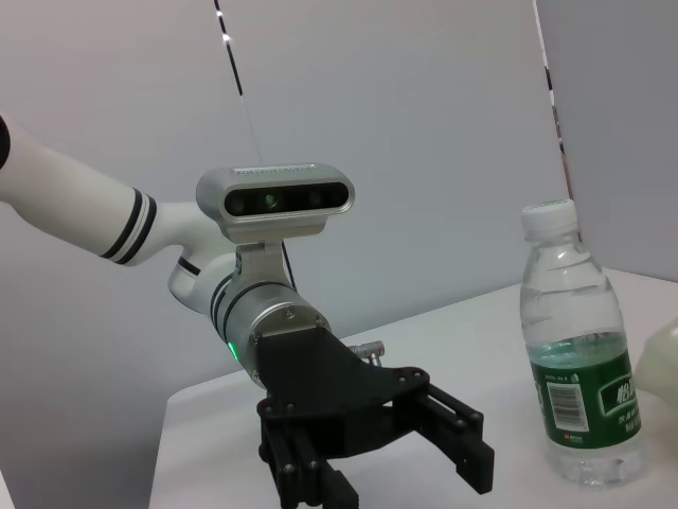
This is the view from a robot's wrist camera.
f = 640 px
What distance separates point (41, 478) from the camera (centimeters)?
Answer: Around 81.3 cm
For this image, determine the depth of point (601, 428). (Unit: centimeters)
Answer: Around 39.0 cm
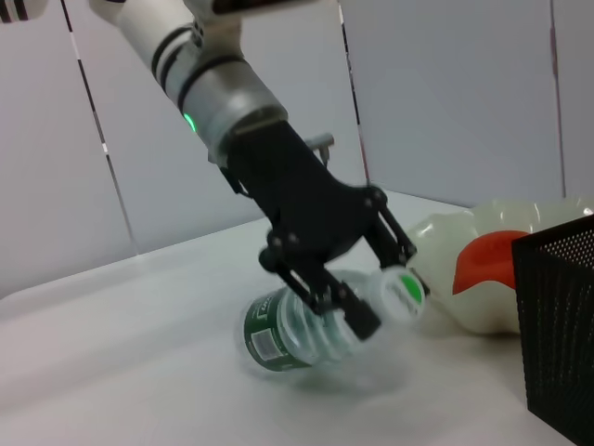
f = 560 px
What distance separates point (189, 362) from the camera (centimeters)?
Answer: Around 48.9 cm
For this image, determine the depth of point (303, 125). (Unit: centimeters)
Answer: Around 91.1 cm
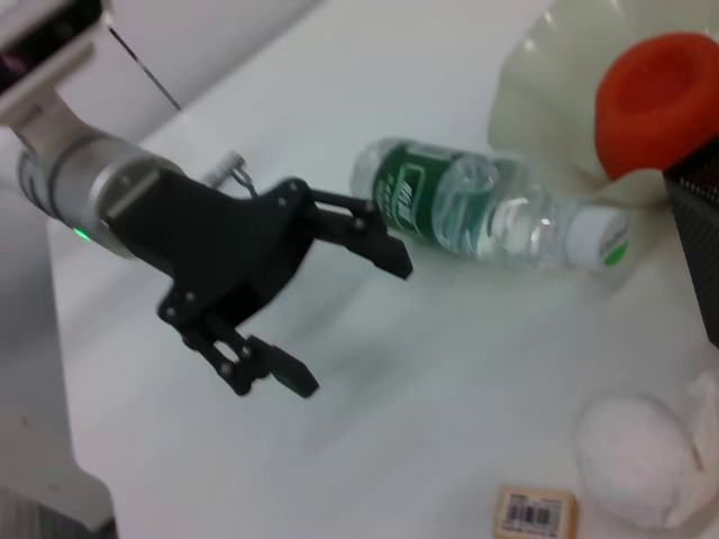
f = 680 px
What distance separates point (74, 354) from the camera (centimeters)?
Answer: Around 56.3 cm
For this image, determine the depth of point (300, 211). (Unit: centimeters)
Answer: Around 33.4 cm
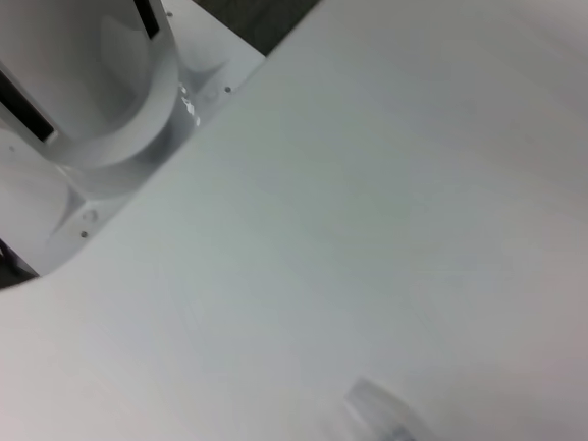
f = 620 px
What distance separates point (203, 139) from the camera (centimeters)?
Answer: Around 23.9 cm
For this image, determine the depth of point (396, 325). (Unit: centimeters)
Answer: Around 21.9 cm
